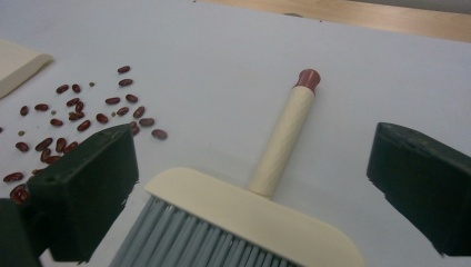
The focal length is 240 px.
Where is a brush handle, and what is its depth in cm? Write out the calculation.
Position in the image: (272, 164)
Edge pixels: (276, 128), (297, 137)
Size in pixels = √((297 - 276)² + (137 - 128)²) = 23 px
Actual size ≈ 2.1 cm
Depth = focal length × actual size / size in pixels = 240 × 2.1 / 23 = 21.9 cm
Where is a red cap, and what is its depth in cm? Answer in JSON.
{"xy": [309, 77], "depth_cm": 24.1}
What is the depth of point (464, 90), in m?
0.23
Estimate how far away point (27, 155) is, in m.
0.24
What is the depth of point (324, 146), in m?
0.21
